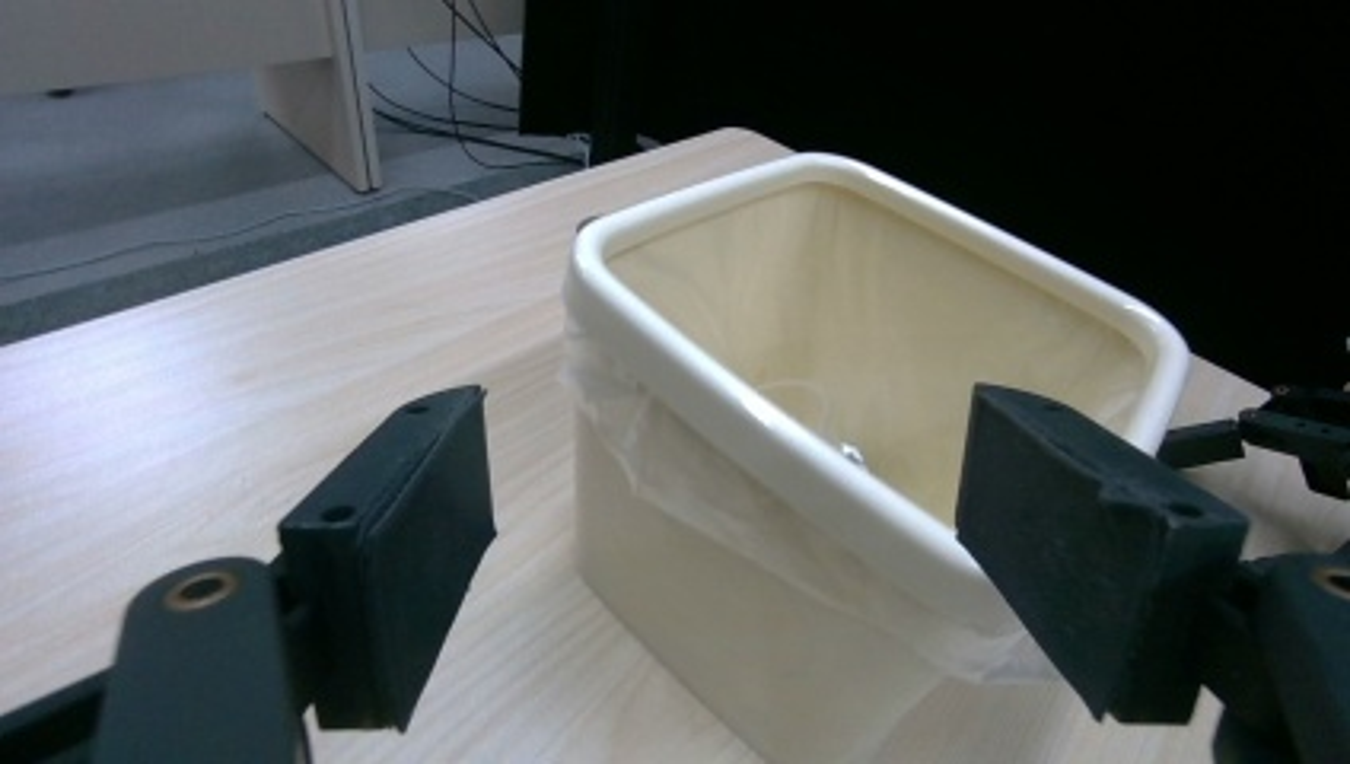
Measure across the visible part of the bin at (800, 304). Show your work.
Actual size ≈ 21.0 cm
Opposite edges: (703, 701), (931, 200)
Size in the image = √((931 − 703)² + (701 − 200)²) = 550 px
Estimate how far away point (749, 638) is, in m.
0.216
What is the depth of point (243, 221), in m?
1.551
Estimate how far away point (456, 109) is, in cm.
210.2
